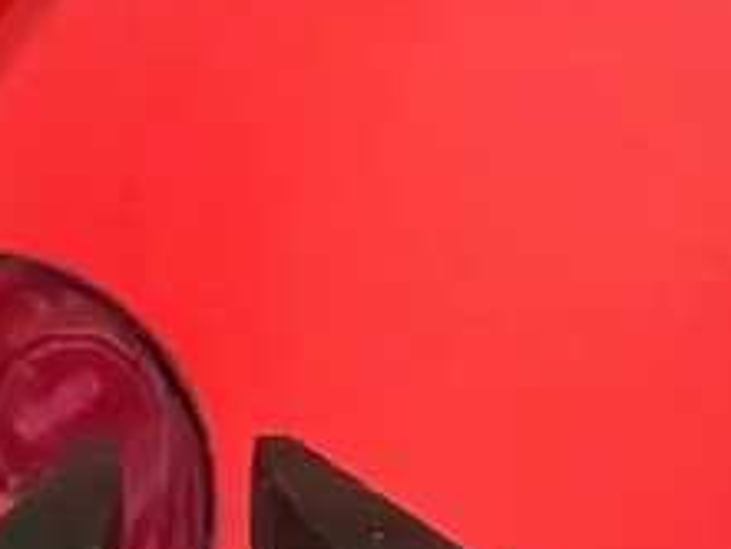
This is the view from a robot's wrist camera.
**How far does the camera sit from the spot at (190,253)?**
The camera is 0.346 m from the spot at (190,253).

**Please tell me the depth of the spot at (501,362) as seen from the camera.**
I'd say 0.359 m.

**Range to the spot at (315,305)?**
It's 0.351 m away.

